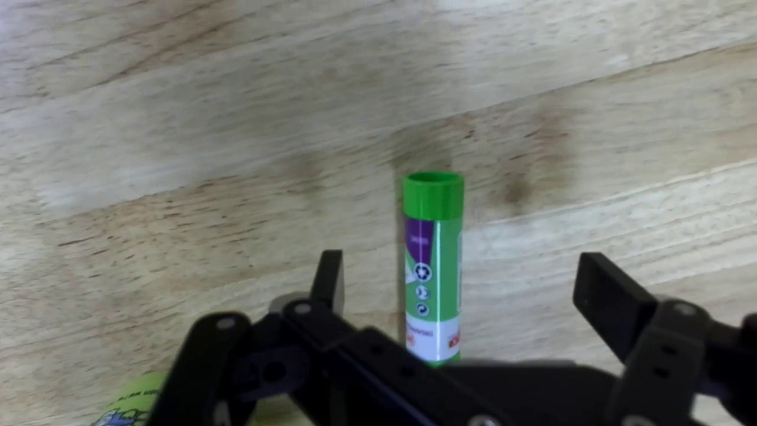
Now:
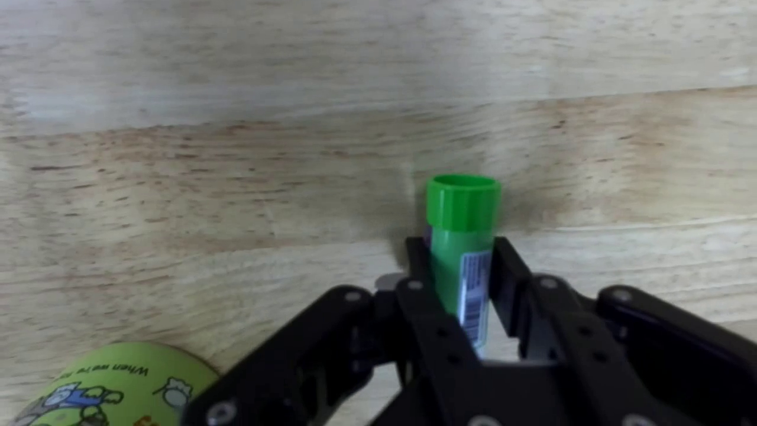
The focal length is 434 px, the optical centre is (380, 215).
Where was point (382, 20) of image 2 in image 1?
[300, 79]
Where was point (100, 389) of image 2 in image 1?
[134, 411]
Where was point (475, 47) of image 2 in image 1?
[382, 85]
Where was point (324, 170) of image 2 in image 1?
[281, 207]
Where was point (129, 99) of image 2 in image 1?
[120, 179]
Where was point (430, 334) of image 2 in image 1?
on the gripper
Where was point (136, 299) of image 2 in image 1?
[156, 335]
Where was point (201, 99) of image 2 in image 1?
[173, 169]
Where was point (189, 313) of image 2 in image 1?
hidden
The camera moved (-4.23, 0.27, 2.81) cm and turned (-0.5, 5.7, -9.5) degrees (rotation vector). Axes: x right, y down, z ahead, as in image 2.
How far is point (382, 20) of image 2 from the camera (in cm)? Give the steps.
In image 1: (300, 79)
Lens distortion: small
With the camera's turn undone = (300, 79) rotated by (0.5, -5.7, 9.5) degrees = (279, 57)
Parallax in x = 279 - 382 = -103 px
Pixels from centre = 279 - 380 = -101 px
Depth = (focal length * move right - pixels from centre * move ahead) / parallax = (434 * (-4.23) - (-101) * 2.81) / (-103) = (-1835.82 - (-283.81)) / (-103) = -1552.01 / (-103) = 15.1 cm
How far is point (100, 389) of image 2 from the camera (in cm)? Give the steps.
In image 1: (134, 411)
Lens distortion: small
With the camera's turn undone = (134, 411) rotated by (0.5, -5.7, 9.5) degrees = (43, 370)
Parallax in x = 43 - 100 = -57 px
Pixels from centre = 43 - 380 = -337 px
Depth = (focal length * move right - pixels from centre * move ahead) / parallax = (434 * (-4.23) - (-337) * 2.81) / (-57) = (-1835.82 - (-946.97)) / (-57) = -888.85 / (-57) = 15.6 cm
